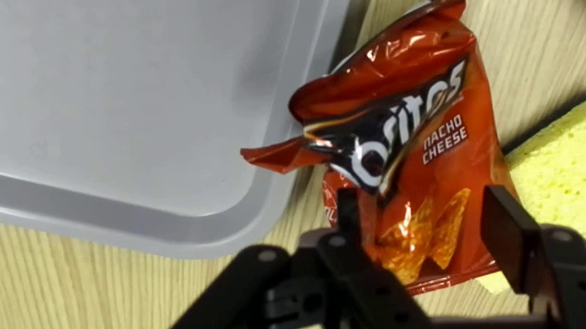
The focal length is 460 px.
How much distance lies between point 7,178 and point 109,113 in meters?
0.074

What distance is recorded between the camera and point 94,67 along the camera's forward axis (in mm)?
227

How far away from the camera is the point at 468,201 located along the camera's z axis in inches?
8.06

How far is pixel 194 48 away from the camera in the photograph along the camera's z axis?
0.219 meters

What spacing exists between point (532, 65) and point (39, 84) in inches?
9.34

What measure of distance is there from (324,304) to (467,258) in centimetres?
12.6

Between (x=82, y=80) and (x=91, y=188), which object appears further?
(x=91, y=188)

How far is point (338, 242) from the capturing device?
0.122 metres

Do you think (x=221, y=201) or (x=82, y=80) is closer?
(x=82, y=80)

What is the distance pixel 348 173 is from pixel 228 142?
103mm

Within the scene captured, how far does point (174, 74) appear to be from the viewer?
8.90 inches

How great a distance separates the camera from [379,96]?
0.168 m

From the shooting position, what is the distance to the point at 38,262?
0.989 feet

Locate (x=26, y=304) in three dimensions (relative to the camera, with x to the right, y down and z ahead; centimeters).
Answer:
(-17.4, 9.2, 32.2)

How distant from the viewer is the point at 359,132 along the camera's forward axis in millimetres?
159

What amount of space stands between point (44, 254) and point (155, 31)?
0.167 meters

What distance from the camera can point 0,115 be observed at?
0.244 m

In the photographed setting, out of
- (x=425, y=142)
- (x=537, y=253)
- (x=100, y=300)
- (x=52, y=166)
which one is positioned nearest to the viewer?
(x=537, y=253)

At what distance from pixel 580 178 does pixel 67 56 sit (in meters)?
0.256

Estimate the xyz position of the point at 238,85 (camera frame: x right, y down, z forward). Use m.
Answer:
(-0.026, -0.038, 0.226)

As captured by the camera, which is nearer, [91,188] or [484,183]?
[484,183]

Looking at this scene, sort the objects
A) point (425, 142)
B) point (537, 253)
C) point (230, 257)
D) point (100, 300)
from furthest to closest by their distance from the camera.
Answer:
point (100, 300)
point (230, 257)
point (425, 142)
point (537, 253)

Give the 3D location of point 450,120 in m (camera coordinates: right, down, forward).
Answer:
(0.067, -0.019, 0.190)
